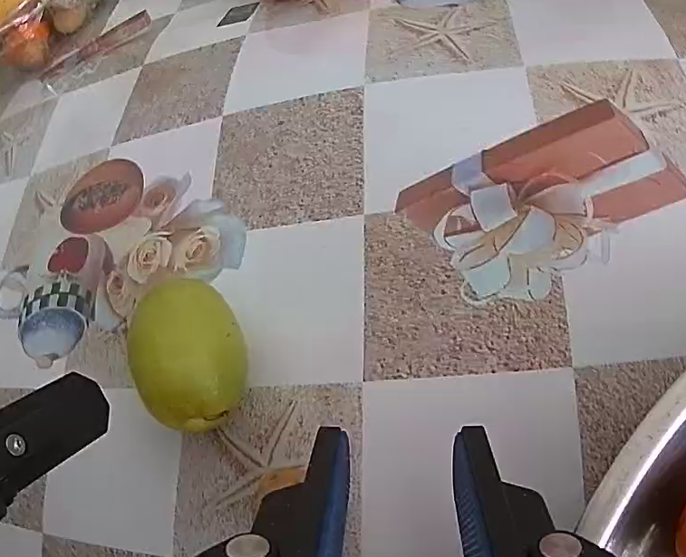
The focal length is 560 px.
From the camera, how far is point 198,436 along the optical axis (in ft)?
0.610

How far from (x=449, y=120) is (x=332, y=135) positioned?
1.88 inches

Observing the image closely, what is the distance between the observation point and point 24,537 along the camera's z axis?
187mm

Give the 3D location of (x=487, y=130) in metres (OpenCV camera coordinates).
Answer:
(0.054, -0.056, 0.200)

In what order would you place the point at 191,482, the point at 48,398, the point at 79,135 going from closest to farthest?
the point at 48,398
the point at 191,482
the point at 79,135

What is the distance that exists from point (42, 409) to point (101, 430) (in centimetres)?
2.2

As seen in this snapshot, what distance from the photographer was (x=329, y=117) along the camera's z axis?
0.226m

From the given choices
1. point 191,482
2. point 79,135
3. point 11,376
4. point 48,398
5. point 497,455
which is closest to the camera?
point 48,398

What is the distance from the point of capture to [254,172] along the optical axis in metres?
0.227

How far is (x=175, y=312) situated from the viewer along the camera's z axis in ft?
0.551

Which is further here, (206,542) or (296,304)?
(296,304)

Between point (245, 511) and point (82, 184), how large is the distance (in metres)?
0.184

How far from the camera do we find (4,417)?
11.2 cm

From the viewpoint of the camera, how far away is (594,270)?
168 millimetres

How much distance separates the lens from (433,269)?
18.6 cm

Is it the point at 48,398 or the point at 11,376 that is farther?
the point at 11,376

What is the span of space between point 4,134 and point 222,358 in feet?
0.883

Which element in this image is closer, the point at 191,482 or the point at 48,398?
the point at 48,398

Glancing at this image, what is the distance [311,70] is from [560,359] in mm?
166

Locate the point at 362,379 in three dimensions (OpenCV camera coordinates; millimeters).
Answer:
(6, 32, 178)

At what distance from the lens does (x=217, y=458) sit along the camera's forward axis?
18.0cm

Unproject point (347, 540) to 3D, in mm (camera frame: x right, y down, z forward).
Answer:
(0, 79, 156)

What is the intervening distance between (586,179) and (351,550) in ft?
0.481
